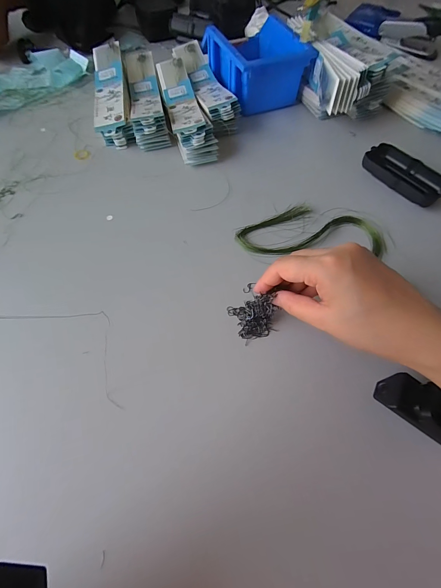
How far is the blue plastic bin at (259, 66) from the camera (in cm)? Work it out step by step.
Endpoints: (203, 53), (317, 53)
Physical size ≈ 19.0 cm
Size in the image = 317 − 203 = 114 px
Focal length ≈ 280 px
Depth = focal length × physical size / size in the image = 280 × 19.0 / 114 = 46.7 cm
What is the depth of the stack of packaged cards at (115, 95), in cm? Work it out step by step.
Endpoints: (105, 43), (118, 149)
Physical size ≈ 16.9 cm
Size in the image = √((118 − 105)² + (149 − 43)²) = 107 px
Depth = focal length × physical size / size in the image = 280 × 16.9 / 107 = 44.2 cm
